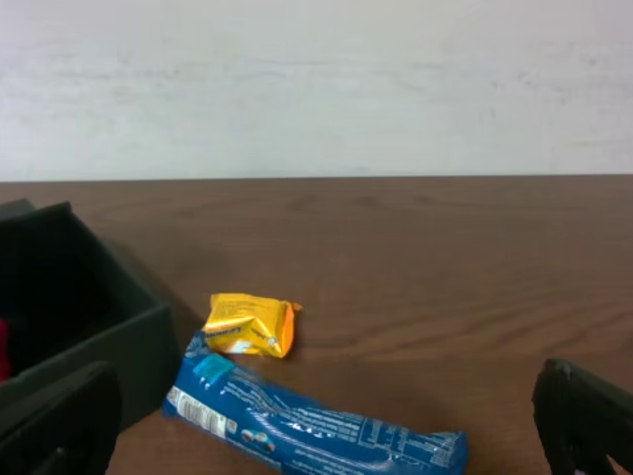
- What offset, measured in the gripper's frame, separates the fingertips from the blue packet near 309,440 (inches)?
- 0.3 inches to the left, 4.6 inches down and 3.4 inches forward, relative to the hand.
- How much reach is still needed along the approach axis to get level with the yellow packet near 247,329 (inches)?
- That'd be 7.1 inches.
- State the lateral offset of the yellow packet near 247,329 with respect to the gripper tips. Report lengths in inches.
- Estimate: 2.2 inches to the left.
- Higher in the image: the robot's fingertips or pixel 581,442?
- The robot's fingertips are higher in the image.
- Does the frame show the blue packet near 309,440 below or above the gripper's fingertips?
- The blue packet near 309,440 appears below the gripper's fingertips in the frame.
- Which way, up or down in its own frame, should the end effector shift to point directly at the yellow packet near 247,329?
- In the gripper's frame, the vertical direction toward the yellow packet near 247,329 is down.
